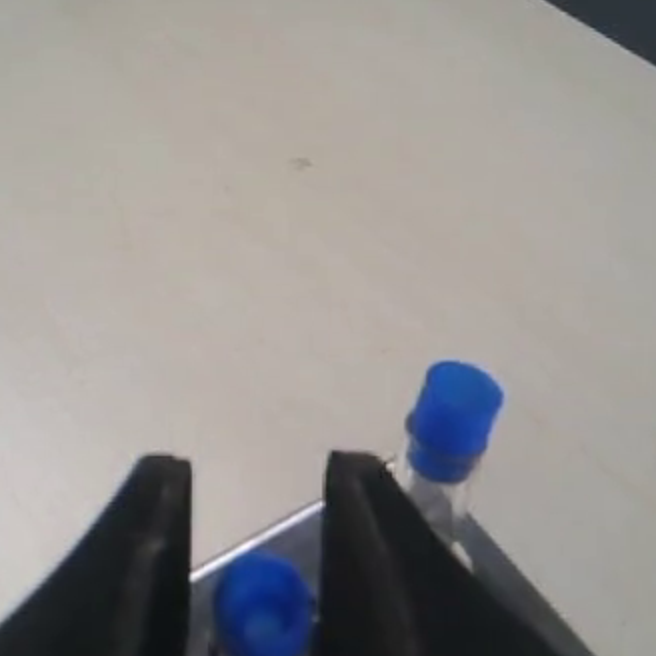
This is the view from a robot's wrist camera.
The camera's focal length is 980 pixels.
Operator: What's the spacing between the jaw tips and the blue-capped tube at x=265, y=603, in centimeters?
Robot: 0.9
